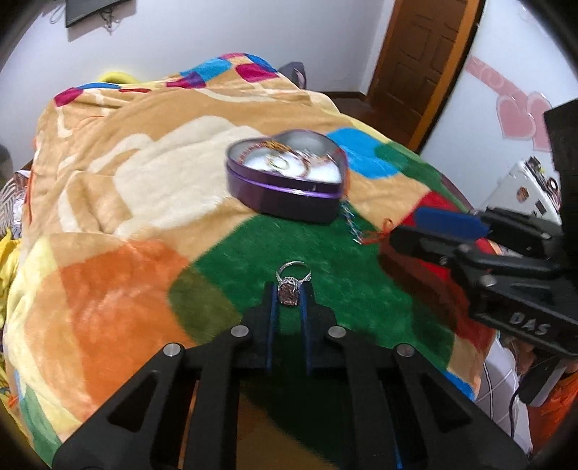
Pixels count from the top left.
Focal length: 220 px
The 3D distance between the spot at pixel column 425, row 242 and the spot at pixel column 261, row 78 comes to 637 millimeters.
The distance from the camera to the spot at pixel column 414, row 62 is 1147 millimeters.
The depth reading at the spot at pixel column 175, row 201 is 168 millimeters.
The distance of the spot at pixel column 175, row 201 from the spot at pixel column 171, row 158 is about 68 millimeters.
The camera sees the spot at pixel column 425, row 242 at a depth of 105 millimeters.
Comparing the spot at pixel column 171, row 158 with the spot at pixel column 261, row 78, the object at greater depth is the spot at pixel column 261, row 78.
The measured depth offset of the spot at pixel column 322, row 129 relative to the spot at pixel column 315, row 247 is 106 millimeters.
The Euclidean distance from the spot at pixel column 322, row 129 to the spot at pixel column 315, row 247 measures 177 millimeters.
